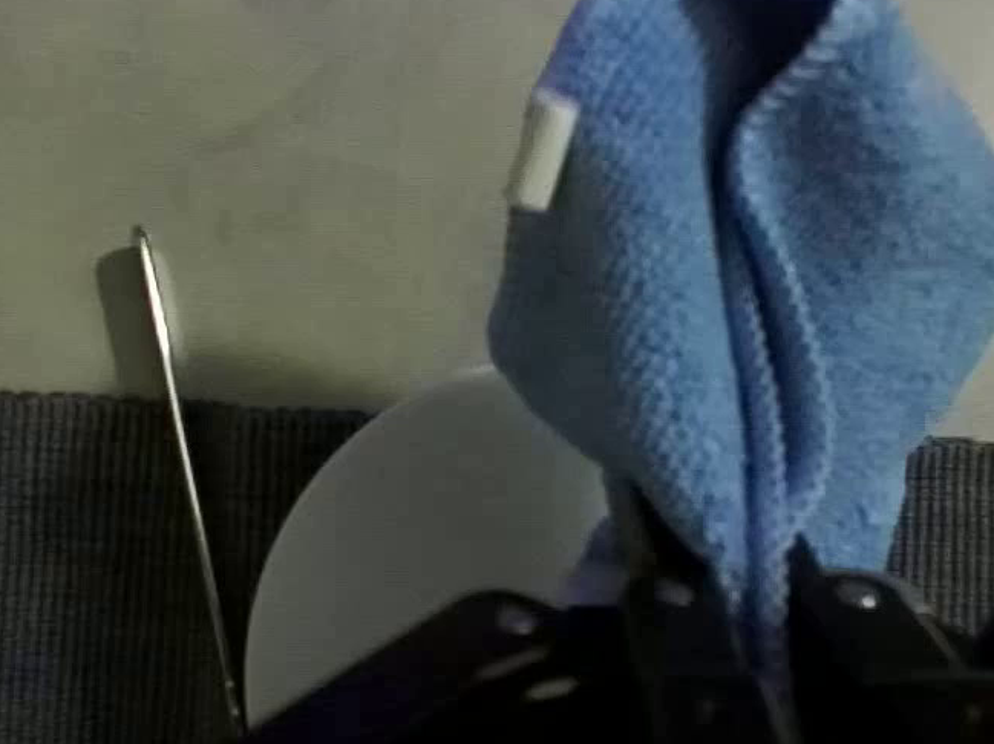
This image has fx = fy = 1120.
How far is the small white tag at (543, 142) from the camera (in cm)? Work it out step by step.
Physical size ≈ 1.5 cm
Endpoints: (524, 212), (557, 95)
Size in pixels = √((557 − 524)² + (212 − 95)²) = 122 px
Distance from the camera = focal length × physical size ÷ size in pixels = 1120 × 1.5 ÷ 122 = 13.8 cm
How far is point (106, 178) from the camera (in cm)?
26.5
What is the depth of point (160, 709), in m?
0.254
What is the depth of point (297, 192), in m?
0.265
